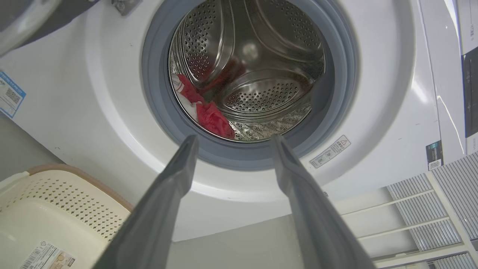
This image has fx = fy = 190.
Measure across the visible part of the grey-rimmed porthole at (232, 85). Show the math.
Real size ≈ 34.1 cm
Opposite edges: (143, 85), (353, 85)
Apparent size = 353 - 143 = 210 px
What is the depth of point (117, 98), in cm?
34.0
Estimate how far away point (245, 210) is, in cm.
44.5
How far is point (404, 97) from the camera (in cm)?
26.6
